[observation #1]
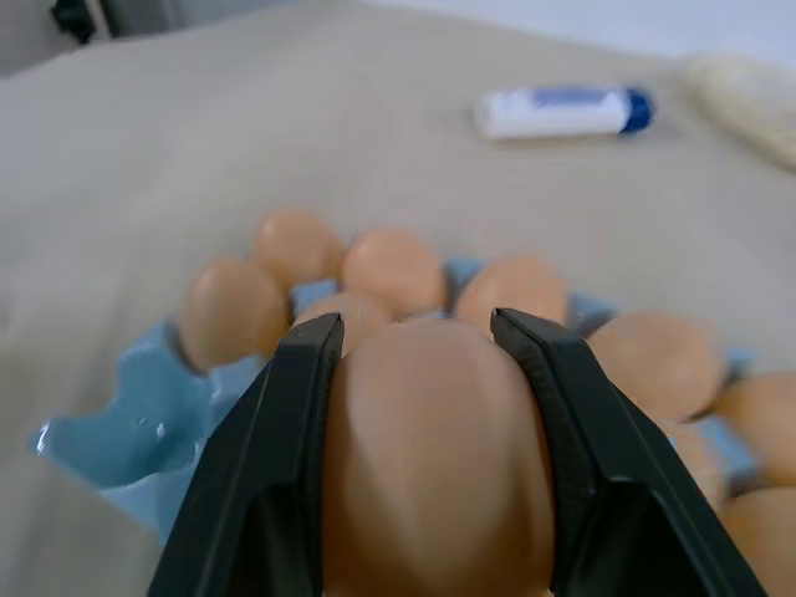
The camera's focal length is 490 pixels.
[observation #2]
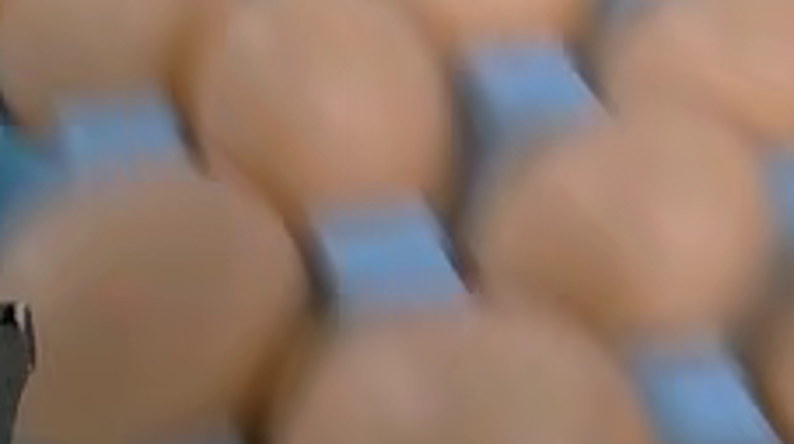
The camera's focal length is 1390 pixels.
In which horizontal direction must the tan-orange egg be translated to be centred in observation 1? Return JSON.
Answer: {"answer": "right"}
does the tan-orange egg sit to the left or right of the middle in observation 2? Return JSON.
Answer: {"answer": "right"}
